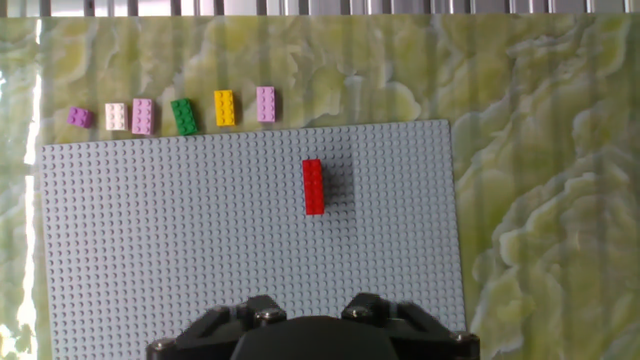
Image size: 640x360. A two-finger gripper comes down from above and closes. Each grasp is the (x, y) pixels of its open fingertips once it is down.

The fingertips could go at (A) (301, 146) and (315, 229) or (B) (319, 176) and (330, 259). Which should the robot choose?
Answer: A

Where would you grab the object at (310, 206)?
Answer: [[292, 188], [332, 185]]

